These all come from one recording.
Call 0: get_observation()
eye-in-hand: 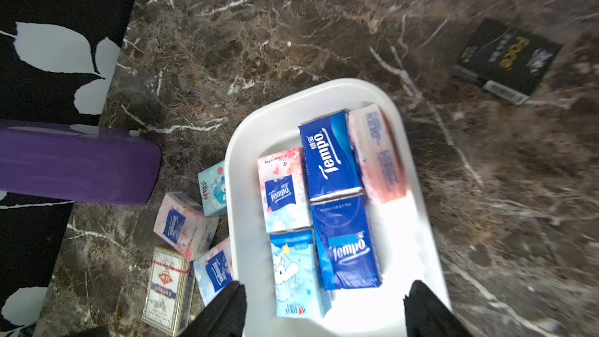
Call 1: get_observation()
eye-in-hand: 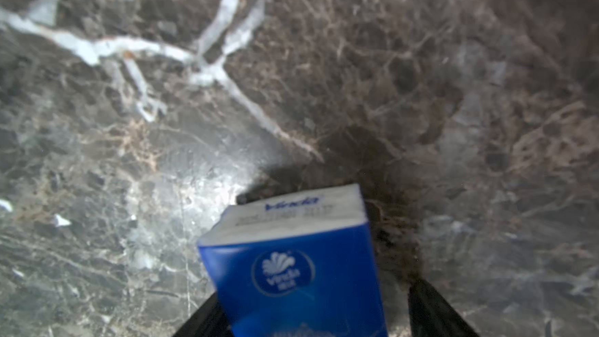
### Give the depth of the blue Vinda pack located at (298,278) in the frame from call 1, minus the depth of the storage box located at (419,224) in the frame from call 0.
-9 centimeters

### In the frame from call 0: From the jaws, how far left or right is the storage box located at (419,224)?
7 centimeters to the right

